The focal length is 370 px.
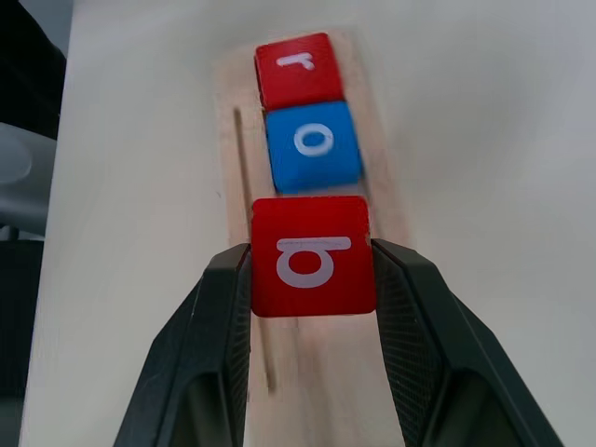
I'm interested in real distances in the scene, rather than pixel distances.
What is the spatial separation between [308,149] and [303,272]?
4.7 cm

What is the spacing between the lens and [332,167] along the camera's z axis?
12.0 cm

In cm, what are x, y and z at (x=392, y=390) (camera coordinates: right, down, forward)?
(2.3, 3.9, 8.5)

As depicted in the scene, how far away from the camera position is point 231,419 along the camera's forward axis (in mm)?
64

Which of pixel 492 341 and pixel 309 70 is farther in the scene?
pixel 309 70

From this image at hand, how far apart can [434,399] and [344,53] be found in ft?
0.431

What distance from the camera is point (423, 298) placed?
67 mm

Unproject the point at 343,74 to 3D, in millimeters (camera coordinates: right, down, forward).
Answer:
(20, -59, 144)

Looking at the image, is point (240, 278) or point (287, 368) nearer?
point (240, 278)

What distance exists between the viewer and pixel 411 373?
0.227 feet

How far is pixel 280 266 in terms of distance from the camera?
94 mm

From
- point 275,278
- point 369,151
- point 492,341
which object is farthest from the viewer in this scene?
point 369,151

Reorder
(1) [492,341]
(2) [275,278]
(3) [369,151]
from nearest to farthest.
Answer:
(1) [492,341], (2) [275,278], (3) [369,151]

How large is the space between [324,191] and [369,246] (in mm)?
31

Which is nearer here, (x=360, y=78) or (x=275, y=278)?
(x=275, y=278)

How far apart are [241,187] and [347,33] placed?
0.081m

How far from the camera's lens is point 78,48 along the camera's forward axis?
0.187m

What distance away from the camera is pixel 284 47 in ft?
0.458

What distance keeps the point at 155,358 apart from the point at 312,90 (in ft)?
0.336

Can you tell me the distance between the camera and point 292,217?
0.326 feet

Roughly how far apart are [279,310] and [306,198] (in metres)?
0.031

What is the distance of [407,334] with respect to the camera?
0.070m

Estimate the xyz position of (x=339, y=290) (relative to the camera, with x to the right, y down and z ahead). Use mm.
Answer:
(12, 17, 92)
